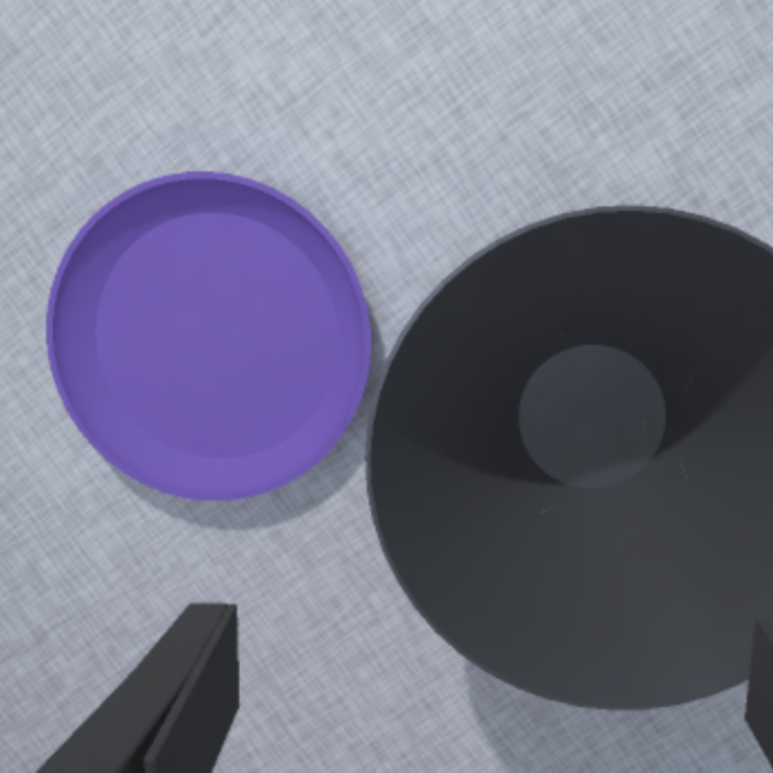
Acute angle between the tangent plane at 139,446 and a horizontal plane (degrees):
34
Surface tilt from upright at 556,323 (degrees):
32
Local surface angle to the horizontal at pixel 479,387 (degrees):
58
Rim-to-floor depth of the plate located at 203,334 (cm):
1.0
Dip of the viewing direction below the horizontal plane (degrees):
78
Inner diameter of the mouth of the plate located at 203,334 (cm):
12.9
